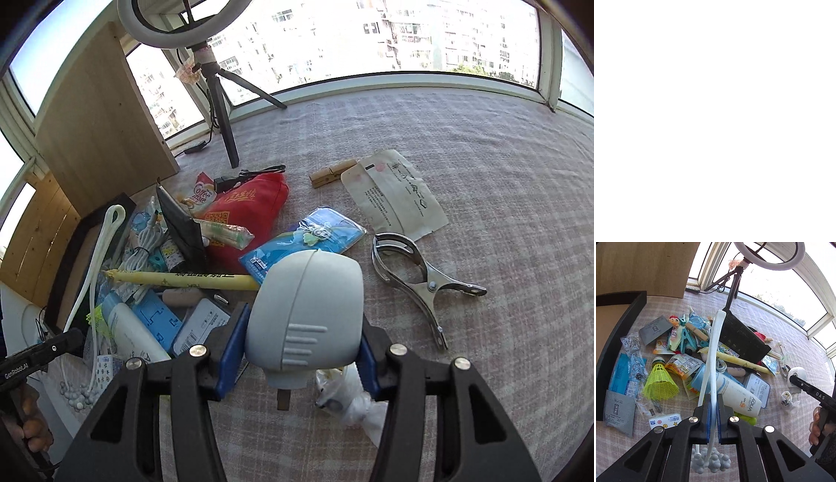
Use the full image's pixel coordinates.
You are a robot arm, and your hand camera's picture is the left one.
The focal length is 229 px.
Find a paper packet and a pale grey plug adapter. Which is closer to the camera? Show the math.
Paper packet: at (394, 193), depth ≈ 19.7 cm
Pale grey plug adapter: at (308, 297), depth ≈ 9.0 cm
Compare the depths: 9.0 < 19.7
Answer: pale grey plug adapter
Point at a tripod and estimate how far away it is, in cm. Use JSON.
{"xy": [223, 111], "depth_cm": 30.2}
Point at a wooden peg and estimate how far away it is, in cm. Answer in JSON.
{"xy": [332, 173], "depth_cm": 25.1}
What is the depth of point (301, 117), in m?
0.371
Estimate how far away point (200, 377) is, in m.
0.066
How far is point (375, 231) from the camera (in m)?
0.199
